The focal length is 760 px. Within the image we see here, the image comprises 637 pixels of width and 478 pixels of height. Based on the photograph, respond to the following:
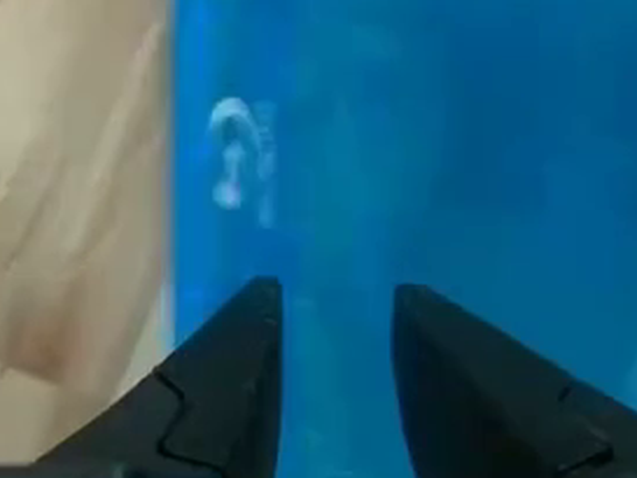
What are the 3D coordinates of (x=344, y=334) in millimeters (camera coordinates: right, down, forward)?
(4, 17, 140)

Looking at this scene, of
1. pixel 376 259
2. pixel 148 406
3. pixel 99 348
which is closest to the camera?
pixel 148 406

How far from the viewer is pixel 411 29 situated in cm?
15.2

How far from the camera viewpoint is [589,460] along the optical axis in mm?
63

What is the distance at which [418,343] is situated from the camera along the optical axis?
9.3 centimetres

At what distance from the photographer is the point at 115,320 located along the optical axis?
118mm

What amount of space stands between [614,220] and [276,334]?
0.399 ft

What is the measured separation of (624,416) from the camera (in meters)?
0.071

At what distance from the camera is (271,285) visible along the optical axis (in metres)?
0.105

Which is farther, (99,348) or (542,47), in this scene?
(542,47)

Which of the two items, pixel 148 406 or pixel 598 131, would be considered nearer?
pixel 148 406

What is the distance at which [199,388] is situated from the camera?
73 mm

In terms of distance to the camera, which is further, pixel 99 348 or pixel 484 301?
pixel 484 301

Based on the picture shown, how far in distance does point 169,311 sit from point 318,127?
43 mm

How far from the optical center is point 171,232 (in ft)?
0.405

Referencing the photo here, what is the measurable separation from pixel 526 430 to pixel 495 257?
0.314ft

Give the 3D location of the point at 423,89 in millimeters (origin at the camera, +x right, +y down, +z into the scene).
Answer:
(21, -30, 153)

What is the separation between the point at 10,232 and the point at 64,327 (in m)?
0.016

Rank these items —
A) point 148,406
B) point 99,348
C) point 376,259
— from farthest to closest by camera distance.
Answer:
point 376,259, point 99,348, point 148,406

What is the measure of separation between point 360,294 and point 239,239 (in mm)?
27

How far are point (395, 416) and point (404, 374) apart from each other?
0.049 m

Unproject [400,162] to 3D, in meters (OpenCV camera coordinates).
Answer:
(0.016, -0.015, 0.149)

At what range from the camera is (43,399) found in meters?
0.112
